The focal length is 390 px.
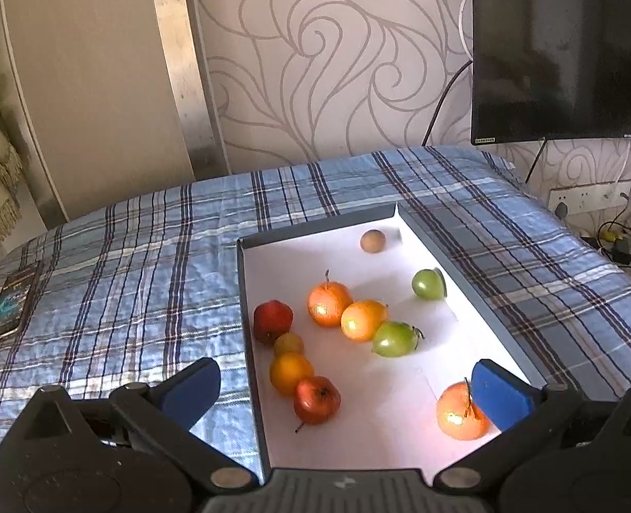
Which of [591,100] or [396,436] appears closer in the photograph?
[396,436]

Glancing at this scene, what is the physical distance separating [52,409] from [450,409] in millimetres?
208

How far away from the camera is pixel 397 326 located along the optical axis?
10.92 inches

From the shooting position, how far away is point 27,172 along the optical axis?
0.571 metres

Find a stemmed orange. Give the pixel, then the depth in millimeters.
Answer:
[460, 412], 206 millimeters

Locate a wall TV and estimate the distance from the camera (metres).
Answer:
(592, 44), 0.546 metres

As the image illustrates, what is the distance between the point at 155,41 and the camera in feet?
1.680

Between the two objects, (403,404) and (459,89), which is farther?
(459,89)

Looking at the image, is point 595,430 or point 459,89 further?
point 459,89

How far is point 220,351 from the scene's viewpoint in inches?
12.78

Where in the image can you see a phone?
[10,304]

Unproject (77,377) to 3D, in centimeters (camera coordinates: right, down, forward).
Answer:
(-23.6, 11.4, 31.5)

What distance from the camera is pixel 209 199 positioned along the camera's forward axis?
54.2 centimetres

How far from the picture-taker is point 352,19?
0.583 m

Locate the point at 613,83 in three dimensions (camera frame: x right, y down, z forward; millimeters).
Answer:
(639, -393, 600)

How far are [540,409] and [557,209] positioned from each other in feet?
3.264

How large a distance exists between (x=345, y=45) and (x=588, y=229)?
2.821 ft

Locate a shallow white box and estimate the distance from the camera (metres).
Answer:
(400, 393), 0.256 metres

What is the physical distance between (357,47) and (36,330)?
66.0cm

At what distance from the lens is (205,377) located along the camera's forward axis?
12.5 cm

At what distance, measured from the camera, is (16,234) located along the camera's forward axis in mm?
594
